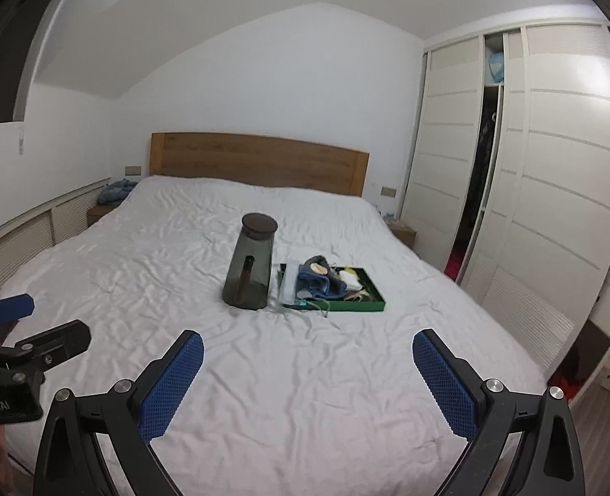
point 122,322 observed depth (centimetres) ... 46.8
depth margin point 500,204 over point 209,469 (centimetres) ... 113.9
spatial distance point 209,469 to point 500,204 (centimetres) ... 197.4
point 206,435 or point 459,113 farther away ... point 459,113
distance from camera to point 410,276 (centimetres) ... 94.5
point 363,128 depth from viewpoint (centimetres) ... 213.6
